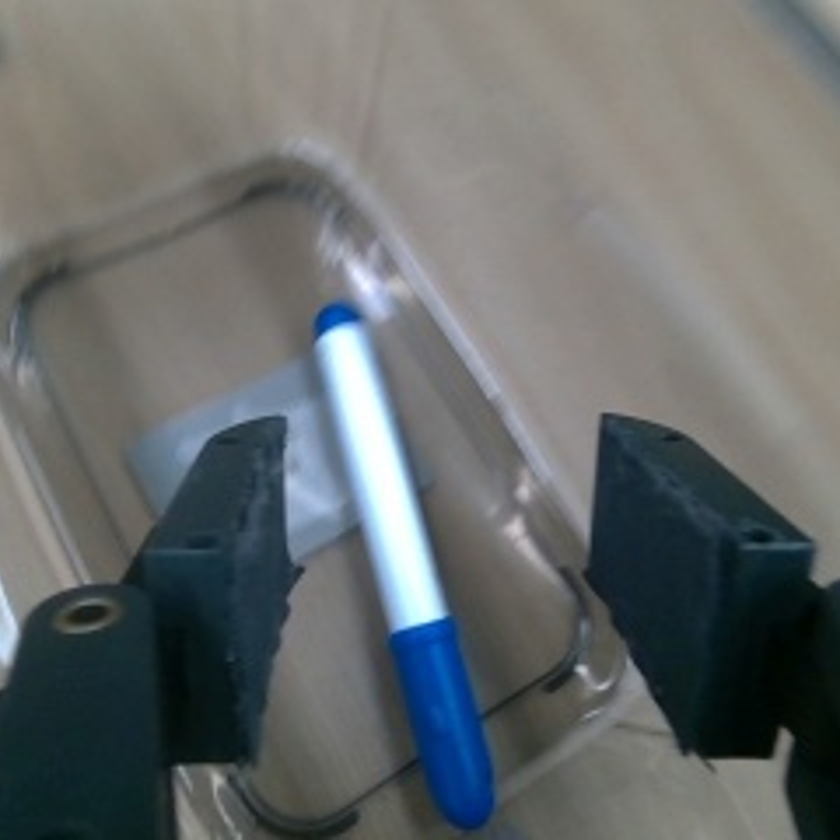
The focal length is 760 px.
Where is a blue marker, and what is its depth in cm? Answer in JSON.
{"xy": [421, 628], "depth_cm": 18.4}
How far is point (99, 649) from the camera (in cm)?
6.3
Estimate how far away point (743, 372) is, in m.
0.241
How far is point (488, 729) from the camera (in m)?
0.197
